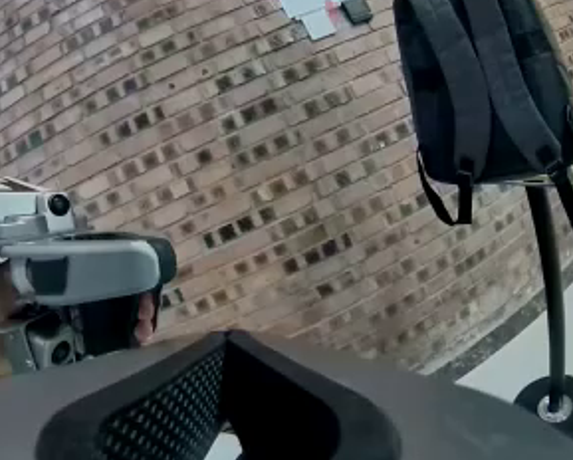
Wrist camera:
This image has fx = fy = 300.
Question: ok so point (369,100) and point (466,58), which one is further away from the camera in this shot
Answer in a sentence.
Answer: Point (369,100) is deeper.

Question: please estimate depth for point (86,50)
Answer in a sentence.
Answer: Point (86,50) sits about 0.723 m away.

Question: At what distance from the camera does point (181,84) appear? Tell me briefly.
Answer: Roughly 0.805 m from the viewpoint.

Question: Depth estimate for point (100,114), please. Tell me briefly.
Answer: Approximately 0.771 m.

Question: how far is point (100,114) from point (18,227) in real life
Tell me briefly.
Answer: Close to 0.830 m.

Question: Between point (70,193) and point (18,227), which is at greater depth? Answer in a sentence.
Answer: Point (70,193) is further away.

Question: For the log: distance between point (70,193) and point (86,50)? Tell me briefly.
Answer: Straight line: 0.481 m.

